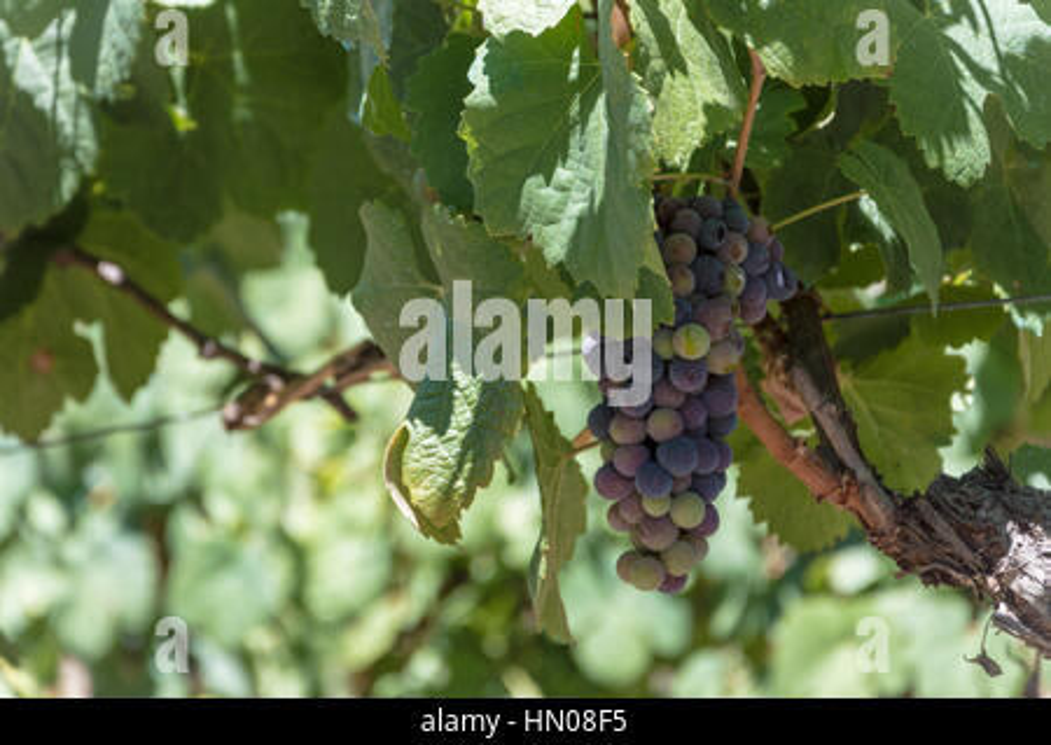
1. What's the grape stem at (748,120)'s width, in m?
I'd say 0.005 meters.
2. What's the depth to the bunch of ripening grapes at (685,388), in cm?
Roughly 83.6 centimeters.
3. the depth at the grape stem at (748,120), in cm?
About 83.9 centimeters.
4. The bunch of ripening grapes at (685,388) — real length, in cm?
I'd guess 16.3 centimeters.
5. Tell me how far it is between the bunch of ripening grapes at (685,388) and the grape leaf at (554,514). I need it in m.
Roughly 0.088 meters.
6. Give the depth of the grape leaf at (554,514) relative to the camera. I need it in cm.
88.0 centimeters from the camera.
